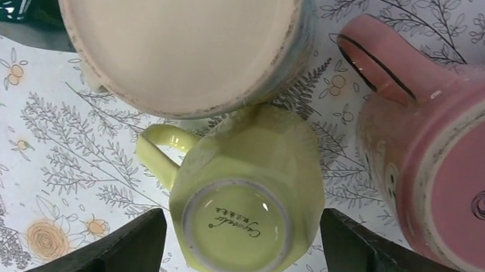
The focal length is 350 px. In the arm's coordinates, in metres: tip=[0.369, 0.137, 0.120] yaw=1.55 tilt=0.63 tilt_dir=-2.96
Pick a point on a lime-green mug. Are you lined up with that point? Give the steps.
Lime-green mug: pixel (241, 215)
Going straight down, the gripper lands at: (240, 218)
Offset right in the picture ≈ 0.000 m
Offset up in the picture ≈ 0.001 m
Picture right, in the arm's axes = (cos(yaw), sin(yaw)) = (cos(1.55), sin(1.55)) = (0.021, 1.000)
Picture up, in the arm's axes = (-sin(yaw), cos(yaw)) = (-1.000, 0.021)
Move = offset right × picture right + offset up × picture up = 0.000 × (0.021, 1.000) + 0.001 × (-1.000, 0.021) = (-0.001, 0.000) m
Goal = tip + move = (0.369, 0.137) + (-0.001, 0.000) = (0.368, 0.137) m
Length of the move = √((-0.001)² + 0.000²) = 0.001 m
Lined up (within 0.02 m)? 0.001 < 0.02, so yes
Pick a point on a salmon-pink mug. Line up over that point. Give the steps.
Salmon-pink mug: pixel (455, 187)
Going straight down, the gripper lands at: (240, 218)
Offset right in the picture ≈ 0.081 m
Offset up in the picture ≈ 0.019 m
Picture right, in the arm's axes = (cos(yaw), sin(yaw)) = (cos(1.55), sin(1.55)) = (0.021, 1.000)
Picture up, in the arm's axes = (-sin(yaw), cos(yaw)) = (-1.000, 0.021)
Move = offset right × picture right + offset up × picture up = 0.081 × (0.021, 1.000) + 0.019 × (-1.000, 0.021) = (-0.017, 0.081) m
Goal = tip + move = (0.369, 0.137) + (-0.017, 0.081) = (0.352, 0.218) m
Length of the move = √((-0.017)² + 0.081²) = 0.083 m
Lined up before the move (within 0.02 m)? 0.083 ≥ 0.02, so no
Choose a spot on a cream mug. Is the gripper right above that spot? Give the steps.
Cream mug: pixel (182, 28)
Going straight down, the gripper lands at: (240, 218)
Offset right in the picture ≈ -0.010 m
Offset up in the picture ≈ 0.072 m
Picture right, in the arm's axes = (cos(yaw), sin(yaw)) = (cos(1.55), sin(1.55)) = (0.021, 1.000)
Picture up, in the arm's axes = (-sin(yaw), cos(yaw)) = (-1.000, 0.021)
Move = offset right × picture right + offset up × picture up = -0.010 × (0.021, 1.000) + 0.072 × (-1.000, 0.021) = (-0.072, -0.008) m
Goal = tip + move = (0.369, 0.137) + (-0.072, -0.008) = (0.297, 0.129) m
Length of the move = √((-0.072)² + (-0.008)²) = 0.072 m
Lined up (within 0.02 m)? 0.072 ≥ 0.02, so no
